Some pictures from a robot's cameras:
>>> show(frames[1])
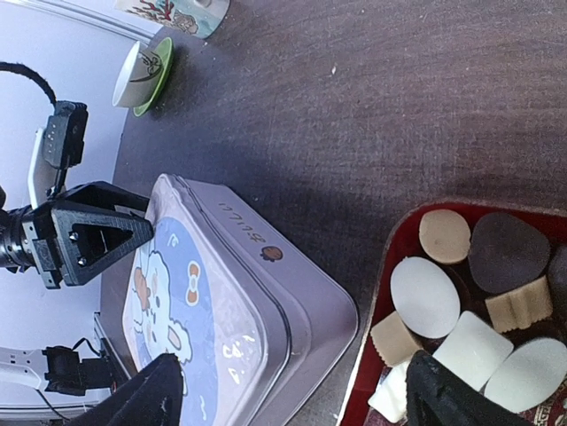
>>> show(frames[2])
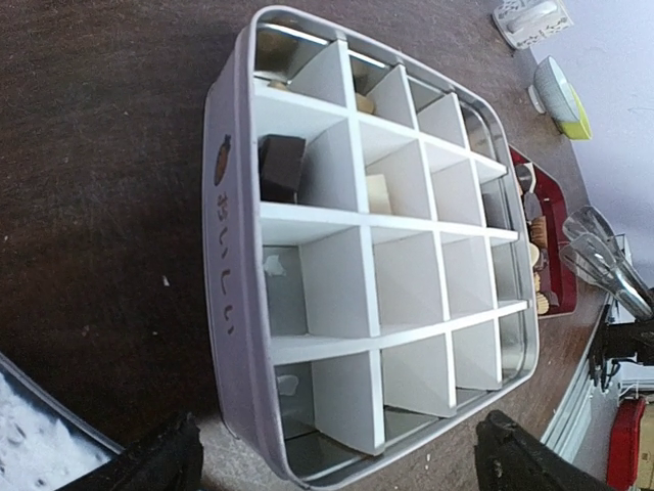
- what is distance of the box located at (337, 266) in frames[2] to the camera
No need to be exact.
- Approximately 14 centimetres
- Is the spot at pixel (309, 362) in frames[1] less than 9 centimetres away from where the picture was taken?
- No
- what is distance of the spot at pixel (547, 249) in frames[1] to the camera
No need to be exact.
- Approximately 8 centimetres
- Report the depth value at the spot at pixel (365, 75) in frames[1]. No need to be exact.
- Approximately 18 centimetres
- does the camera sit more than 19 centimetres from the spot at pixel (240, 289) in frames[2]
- No
